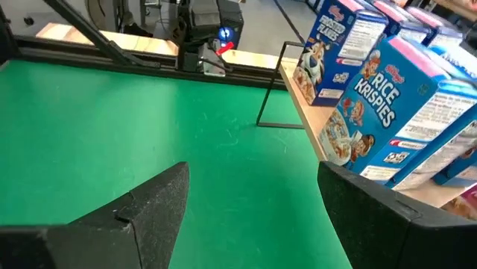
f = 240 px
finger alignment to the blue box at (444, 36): right by 22.9 cm; up by 6.2 cm
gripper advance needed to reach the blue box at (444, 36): 20.2 cm
